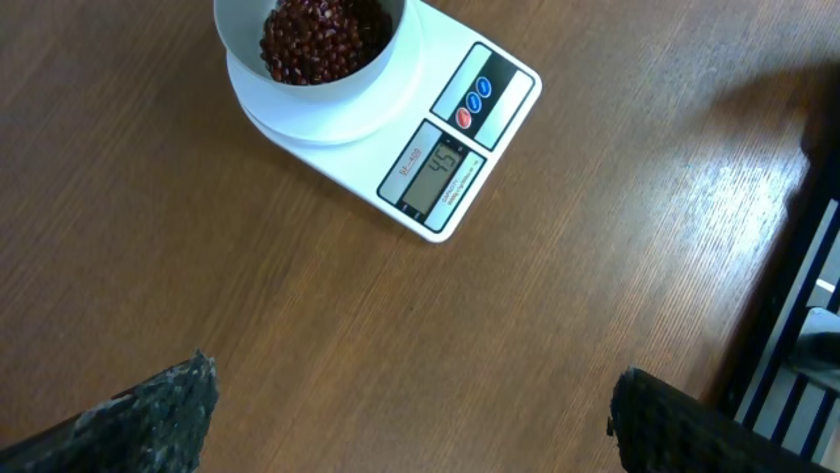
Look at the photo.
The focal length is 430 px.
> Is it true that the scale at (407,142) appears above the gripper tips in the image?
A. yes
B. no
A. yes
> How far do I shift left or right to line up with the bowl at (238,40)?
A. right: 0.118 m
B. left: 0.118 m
B. left: 0.118 m
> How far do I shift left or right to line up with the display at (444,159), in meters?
Right: 0.017 m
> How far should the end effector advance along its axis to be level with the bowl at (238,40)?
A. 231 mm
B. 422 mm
A. 231 mm
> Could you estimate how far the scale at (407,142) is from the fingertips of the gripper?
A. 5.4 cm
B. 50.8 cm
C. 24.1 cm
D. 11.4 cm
C. 24.1 cm
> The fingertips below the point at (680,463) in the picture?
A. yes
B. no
B. no
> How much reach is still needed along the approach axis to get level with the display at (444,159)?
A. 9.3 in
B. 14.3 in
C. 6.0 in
A. 9.3 in
